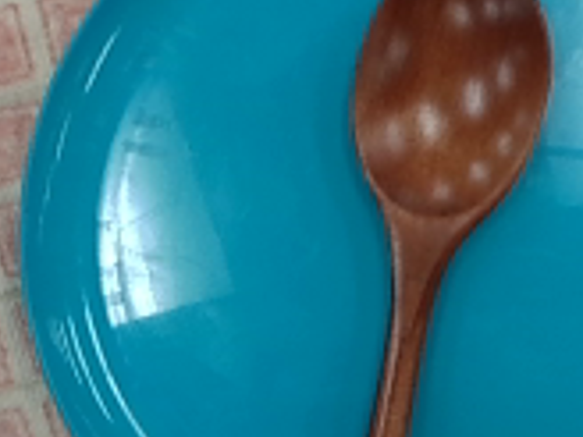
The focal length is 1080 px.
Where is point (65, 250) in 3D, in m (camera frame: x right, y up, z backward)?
(-0.050, -0.007, -0.248)

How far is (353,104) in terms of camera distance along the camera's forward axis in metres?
0.236

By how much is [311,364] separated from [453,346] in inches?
1.27

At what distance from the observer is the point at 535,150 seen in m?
0.243

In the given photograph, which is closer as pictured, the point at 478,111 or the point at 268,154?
the point at 478,111

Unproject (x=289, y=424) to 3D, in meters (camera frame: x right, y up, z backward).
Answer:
(0.000, -0.046, -0.242)

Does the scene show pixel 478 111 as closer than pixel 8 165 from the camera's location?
Yes

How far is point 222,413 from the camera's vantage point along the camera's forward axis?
0.800 ft

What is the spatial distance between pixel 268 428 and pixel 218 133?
6.8cm

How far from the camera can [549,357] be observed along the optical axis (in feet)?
0.780

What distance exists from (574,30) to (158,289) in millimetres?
111

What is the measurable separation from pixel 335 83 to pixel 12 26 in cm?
7.8

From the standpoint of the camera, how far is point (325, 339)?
9.60 inches

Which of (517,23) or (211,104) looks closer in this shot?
(517,23)

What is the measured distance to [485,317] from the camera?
0.789 feet

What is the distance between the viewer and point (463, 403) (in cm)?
23.9

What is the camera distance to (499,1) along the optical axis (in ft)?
0.741

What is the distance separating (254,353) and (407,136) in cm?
6.0

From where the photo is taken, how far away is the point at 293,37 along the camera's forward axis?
0.824 feet

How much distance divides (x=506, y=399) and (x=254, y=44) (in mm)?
99

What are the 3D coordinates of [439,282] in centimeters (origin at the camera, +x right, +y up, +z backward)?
(3.2, -1.4, -23.7)
